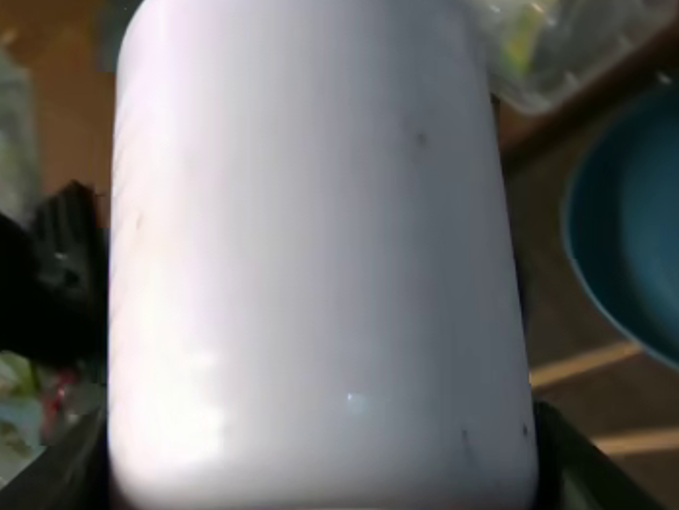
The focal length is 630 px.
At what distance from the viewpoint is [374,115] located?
87mm

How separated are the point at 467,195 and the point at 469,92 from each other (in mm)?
20

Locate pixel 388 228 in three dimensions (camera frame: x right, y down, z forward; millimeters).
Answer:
(6, -3, 82)

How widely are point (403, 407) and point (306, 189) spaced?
0.030 meters

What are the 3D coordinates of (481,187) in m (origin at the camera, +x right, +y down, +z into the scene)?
(0.021, -0.010, 0.095)

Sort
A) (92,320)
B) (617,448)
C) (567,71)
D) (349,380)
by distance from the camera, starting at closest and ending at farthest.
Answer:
(349,380), (617,448), (567,71), (92,320)

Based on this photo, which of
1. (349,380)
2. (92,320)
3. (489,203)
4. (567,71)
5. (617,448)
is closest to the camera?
(349,380)

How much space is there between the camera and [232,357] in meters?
0.075

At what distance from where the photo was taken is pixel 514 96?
485 mm

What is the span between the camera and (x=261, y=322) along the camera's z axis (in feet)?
0.250

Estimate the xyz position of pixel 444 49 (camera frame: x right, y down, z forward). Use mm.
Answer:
(16, -32, 99)

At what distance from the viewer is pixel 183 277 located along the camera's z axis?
81mm

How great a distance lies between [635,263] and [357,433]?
1.174 feet

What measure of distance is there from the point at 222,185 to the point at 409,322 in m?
0.030

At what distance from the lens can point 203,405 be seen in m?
0.074

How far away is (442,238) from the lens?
0.281 ft

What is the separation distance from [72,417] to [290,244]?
0.479 meters

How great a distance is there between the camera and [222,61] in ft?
0.293

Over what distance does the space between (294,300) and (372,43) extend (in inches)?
1.60

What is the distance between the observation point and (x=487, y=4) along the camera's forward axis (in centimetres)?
51.1

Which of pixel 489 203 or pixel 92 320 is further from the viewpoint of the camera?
pixel 92 320

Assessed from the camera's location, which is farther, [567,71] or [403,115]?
[567,71]

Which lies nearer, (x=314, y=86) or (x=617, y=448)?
(x=314, y=86)
